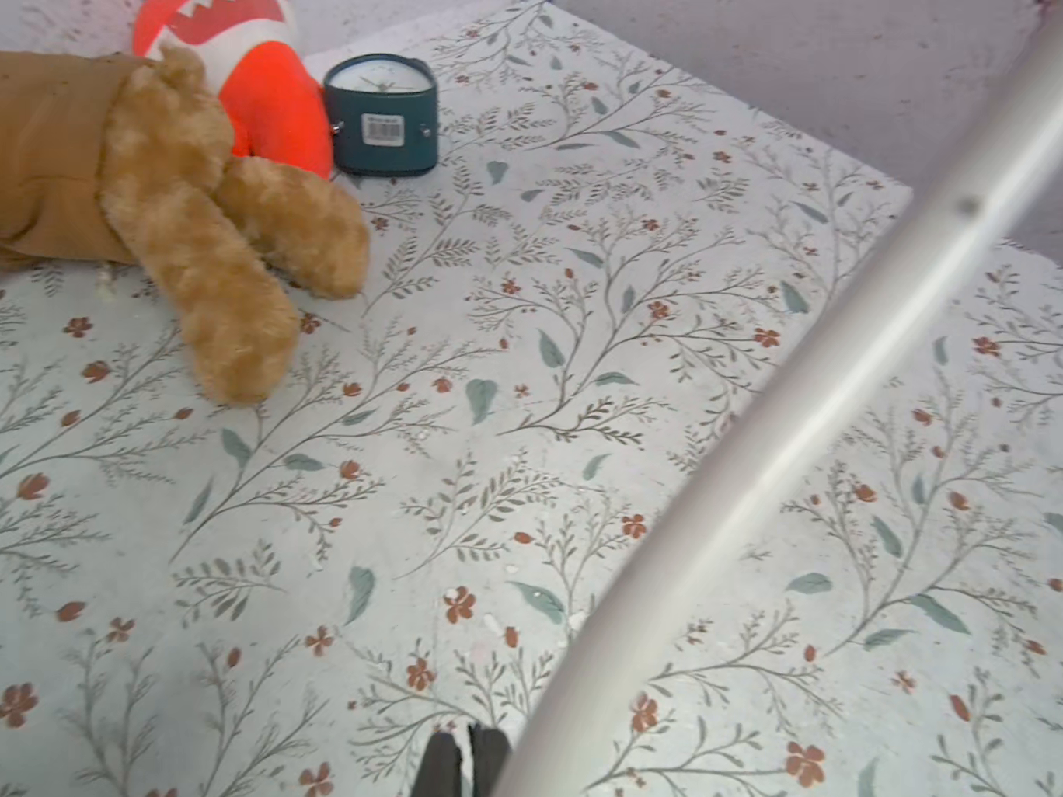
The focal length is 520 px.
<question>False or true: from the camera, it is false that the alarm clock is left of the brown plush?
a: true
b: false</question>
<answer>a</answer>
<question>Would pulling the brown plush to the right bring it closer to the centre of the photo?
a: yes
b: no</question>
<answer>a</answer>
